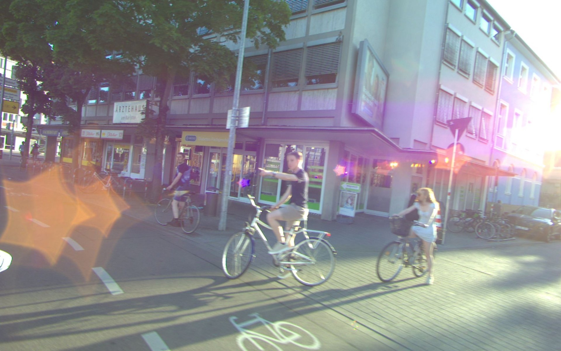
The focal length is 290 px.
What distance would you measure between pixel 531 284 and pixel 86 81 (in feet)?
46.8

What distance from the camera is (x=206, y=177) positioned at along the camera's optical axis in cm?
1525

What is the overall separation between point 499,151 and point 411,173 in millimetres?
10542

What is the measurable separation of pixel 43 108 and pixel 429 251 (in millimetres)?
23280

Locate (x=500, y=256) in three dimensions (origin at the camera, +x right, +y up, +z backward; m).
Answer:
(7.12, -2.29, -9.37)

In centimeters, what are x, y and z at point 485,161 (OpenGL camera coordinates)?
(1331, 141, -1887)

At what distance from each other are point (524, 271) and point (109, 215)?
38.2 feet

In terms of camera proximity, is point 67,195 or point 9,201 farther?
point 67,195

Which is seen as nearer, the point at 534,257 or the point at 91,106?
the point at 534,257

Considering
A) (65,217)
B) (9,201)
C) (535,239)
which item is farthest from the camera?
(535,239)

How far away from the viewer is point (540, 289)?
6117 mm

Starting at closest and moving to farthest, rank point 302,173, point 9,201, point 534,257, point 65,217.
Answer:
point 302,173
point 65,217
point 9,201
point 534,257

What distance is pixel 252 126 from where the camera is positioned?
11288 millimetres

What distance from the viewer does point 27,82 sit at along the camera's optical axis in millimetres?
17442

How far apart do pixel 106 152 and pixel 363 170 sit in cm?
1818

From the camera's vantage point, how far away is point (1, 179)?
13.4m

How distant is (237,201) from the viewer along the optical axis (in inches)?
549

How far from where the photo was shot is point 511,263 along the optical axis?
8.52 metres

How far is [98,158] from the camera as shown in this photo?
22.4m

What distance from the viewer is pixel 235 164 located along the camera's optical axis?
17009 millimetres

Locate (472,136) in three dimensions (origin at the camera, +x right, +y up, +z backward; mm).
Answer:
(12000, 2859, -18133)

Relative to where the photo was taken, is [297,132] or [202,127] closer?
[297,132]

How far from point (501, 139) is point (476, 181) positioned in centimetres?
440
